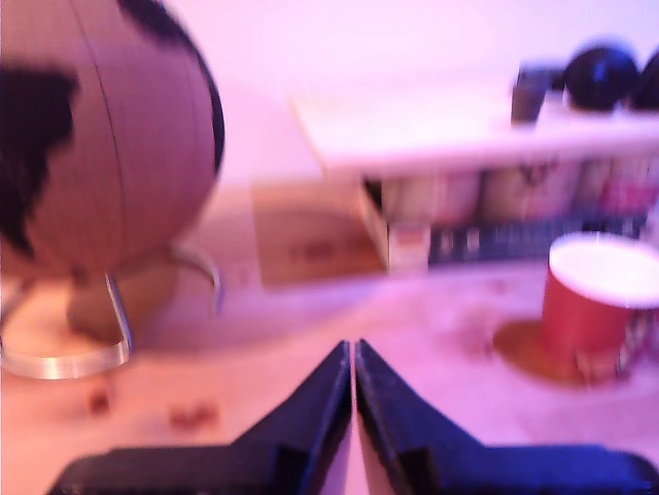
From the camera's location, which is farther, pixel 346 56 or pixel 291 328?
pixel 346 56

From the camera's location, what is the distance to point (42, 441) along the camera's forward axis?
317mm

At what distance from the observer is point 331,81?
0.659 m

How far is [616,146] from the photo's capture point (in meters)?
0.432

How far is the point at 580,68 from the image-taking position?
471 millimetres

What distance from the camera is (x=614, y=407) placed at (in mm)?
330

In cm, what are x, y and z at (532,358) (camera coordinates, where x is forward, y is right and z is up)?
(37.4, 15.3, -8.1)

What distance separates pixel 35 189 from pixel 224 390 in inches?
7.30

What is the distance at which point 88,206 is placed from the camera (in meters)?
0.295

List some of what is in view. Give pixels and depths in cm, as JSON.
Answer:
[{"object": "globe", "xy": [93, 134], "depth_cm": 27.4}]

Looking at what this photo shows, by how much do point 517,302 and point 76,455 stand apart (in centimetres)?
37.4

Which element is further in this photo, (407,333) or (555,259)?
(407,333)

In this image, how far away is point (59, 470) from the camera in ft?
0.976

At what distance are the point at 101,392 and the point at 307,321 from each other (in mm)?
171

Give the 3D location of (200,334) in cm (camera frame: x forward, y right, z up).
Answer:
(40.9, -12.3, -6.8)

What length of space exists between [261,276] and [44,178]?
24.3 cm

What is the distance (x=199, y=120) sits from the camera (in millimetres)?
320

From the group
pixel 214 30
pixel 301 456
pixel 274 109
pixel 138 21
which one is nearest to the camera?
pixel 301 456
